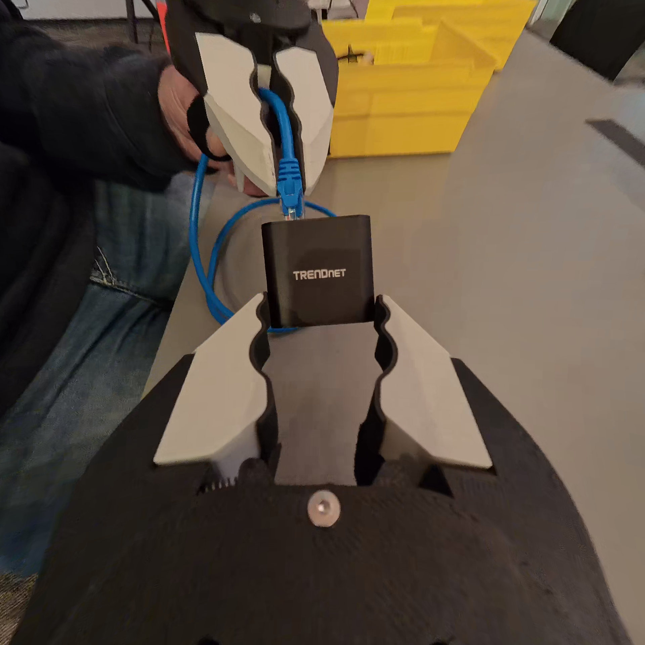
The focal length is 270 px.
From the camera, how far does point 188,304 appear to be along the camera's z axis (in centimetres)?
25.1

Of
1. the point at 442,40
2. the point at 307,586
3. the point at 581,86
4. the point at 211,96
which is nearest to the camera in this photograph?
the point at 307,586

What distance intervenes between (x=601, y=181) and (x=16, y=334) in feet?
2.160

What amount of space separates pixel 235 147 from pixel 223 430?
0.429 ft

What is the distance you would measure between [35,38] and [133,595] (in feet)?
1.370

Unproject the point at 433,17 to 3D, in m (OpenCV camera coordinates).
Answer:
(0.212, -0.580, 0.516)

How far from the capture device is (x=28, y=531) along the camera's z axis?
0.221 metres

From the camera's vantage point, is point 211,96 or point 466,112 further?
point 466,112

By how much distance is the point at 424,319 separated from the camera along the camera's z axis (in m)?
0.240

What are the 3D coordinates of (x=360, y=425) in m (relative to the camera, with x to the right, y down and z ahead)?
(0.027, 0.073, 0.191)

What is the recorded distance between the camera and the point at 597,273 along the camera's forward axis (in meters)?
0.265

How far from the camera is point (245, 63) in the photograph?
14.2cm

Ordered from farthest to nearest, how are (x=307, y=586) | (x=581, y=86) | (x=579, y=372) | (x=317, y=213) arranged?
(x=581, y=86)
(x=317, y=213)
(x=579, y=372)
(x=307, y=586)

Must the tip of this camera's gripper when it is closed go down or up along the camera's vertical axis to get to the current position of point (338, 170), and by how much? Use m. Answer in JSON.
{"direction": "up", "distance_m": 0.195}

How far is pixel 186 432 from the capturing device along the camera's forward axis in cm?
6.7

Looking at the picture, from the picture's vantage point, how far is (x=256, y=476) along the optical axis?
0.057m

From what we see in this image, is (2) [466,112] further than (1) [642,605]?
Yes

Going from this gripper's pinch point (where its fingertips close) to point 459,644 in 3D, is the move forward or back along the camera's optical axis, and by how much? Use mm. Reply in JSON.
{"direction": "back", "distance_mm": 116}

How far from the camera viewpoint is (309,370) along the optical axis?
0.215 m

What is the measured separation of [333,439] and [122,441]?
0.144m

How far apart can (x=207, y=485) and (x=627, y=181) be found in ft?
1.822

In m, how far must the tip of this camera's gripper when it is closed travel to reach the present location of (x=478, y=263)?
0.206

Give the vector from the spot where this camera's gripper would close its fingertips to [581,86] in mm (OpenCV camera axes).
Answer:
(511, -452, 382)

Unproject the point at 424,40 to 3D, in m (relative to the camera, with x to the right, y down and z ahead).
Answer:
(0.160, -0.444, 0.425)

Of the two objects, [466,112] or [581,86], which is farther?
[581,86]

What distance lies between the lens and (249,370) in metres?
0.085

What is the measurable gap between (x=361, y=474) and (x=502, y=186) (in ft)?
1.255
